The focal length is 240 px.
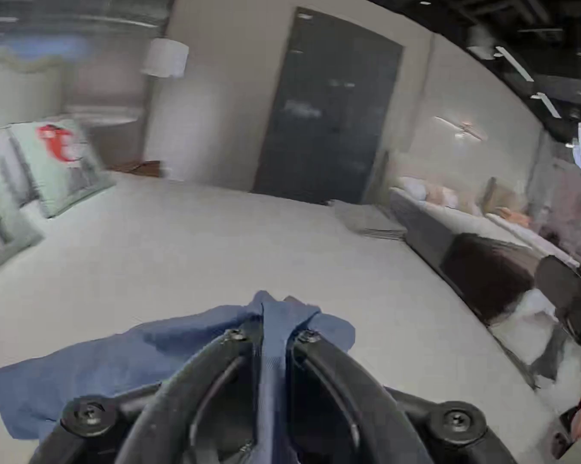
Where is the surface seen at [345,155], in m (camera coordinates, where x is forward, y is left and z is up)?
(2.836, -0.681, 0.933)

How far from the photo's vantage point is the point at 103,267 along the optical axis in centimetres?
48.0

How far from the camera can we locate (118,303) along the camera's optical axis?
0.409 meters

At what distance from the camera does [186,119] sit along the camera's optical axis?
91.89 inches

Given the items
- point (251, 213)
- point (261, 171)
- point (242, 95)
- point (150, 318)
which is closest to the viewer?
point (150, 318)

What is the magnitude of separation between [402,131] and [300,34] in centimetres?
174.0

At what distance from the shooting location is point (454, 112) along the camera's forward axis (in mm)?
2719

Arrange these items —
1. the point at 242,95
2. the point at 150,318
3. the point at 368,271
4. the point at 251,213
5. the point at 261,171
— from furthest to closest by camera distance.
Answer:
the point at 261,171
the point at 242,95
the point at 251,213
the point at 368,271
the point at 150,318

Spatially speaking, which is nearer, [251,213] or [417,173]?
[251,213]

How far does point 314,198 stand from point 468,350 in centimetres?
263.7

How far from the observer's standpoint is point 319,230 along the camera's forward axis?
101.3cm

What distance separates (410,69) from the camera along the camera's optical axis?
241.4 centimetres

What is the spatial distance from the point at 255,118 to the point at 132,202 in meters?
2.026

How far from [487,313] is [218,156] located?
114.63 inches

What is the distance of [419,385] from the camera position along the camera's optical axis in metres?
0.402

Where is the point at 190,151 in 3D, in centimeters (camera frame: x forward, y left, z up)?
(250.2, 113.1, 90.2)

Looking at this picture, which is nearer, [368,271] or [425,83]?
[368,271]

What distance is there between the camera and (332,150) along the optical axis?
9.155 ft

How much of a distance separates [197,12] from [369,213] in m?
2.755

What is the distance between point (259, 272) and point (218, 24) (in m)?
2.755

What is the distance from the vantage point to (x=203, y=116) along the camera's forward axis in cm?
236.4

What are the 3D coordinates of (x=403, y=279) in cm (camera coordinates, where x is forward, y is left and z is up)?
(80.1, -40.2, -17.1)

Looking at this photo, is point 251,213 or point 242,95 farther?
point 242,95
